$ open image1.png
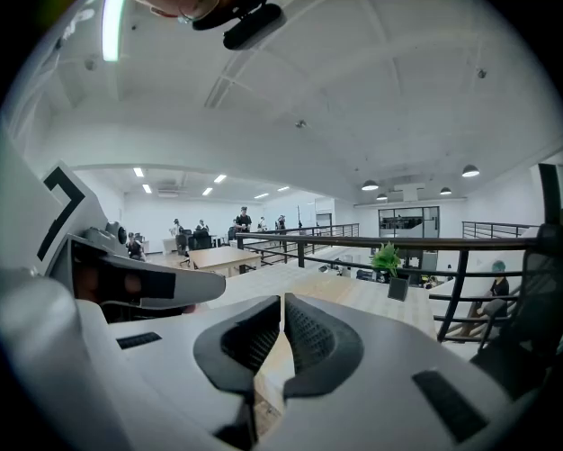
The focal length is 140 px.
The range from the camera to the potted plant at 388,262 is 0.54 m.
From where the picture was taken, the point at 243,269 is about 2.46 m away.
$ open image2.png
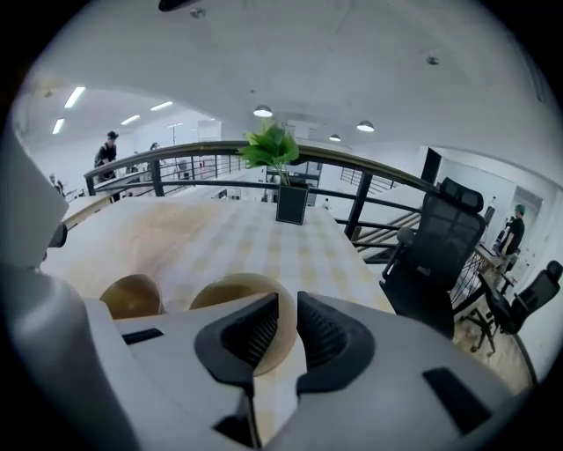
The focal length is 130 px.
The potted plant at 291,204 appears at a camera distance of 0.39 m.
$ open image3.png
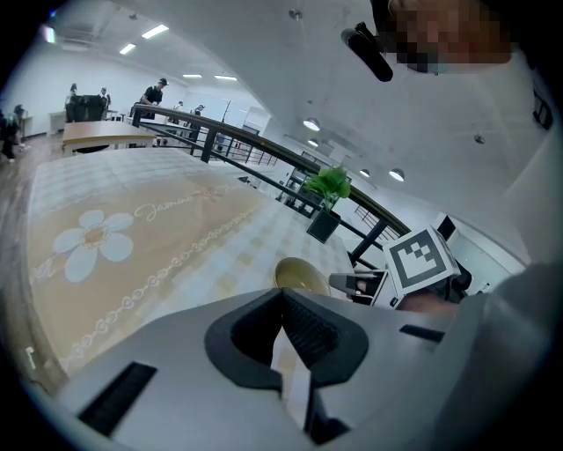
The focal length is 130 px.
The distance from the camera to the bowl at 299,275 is 0.28 m.
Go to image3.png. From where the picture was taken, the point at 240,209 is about 0.45 m away.
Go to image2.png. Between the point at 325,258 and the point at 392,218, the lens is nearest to the point at 325,258.
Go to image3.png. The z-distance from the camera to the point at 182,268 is 0.19 m.
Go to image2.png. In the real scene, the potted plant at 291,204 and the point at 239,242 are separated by 0.18 m, point to point.
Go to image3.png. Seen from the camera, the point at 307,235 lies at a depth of 0.52 m.
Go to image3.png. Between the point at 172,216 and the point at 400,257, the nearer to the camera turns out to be the point at 400,257.
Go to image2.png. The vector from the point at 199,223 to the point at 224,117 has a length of 5.04 m.
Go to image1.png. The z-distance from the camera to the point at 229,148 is 2.25 m.
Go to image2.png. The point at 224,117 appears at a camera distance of 3.41 m.
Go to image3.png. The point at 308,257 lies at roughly 0.40 m from the camera.
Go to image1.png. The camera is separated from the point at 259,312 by 0.08 m.
